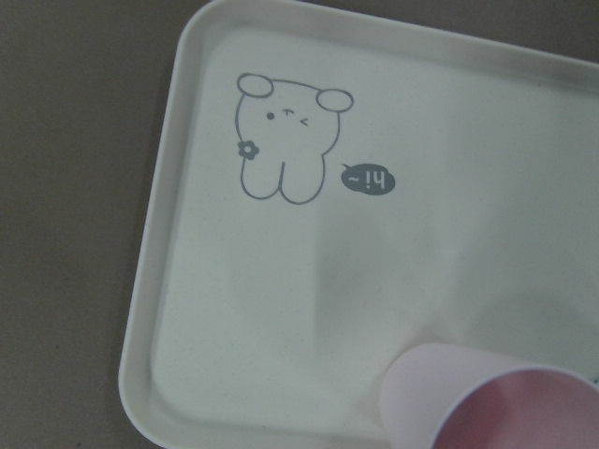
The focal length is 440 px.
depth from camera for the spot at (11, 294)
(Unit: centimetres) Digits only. 20.7
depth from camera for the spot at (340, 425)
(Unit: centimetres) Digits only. 21.9
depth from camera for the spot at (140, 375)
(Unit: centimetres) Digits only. 20.8
